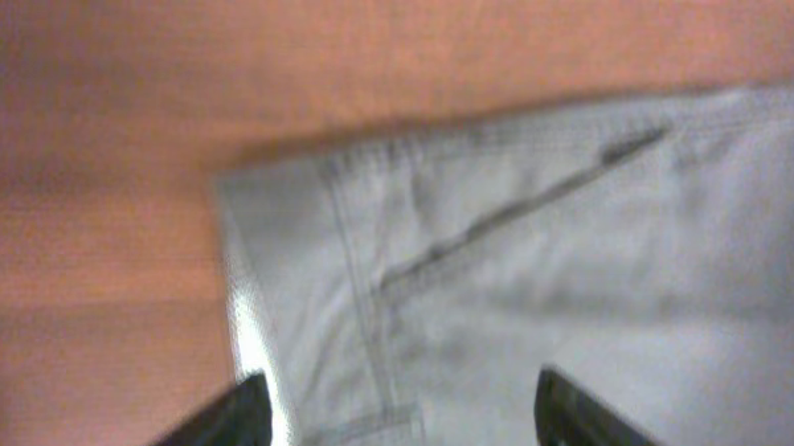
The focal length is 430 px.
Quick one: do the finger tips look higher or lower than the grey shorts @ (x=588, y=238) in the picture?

lower

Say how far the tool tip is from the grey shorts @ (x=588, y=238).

13.7 cm

